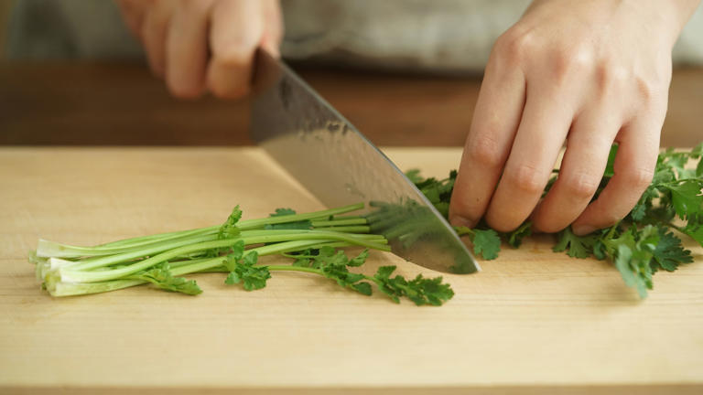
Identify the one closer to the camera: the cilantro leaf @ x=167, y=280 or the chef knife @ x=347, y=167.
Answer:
cilantro leaf
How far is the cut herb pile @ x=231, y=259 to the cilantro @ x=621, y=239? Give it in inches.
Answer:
6.2
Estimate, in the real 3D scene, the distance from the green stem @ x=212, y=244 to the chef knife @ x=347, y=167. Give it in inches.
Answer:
2.9
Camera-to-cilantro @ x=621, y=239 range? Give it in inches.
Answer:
14.7
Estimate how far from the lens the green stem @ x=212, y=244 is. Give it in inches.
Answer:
14.9
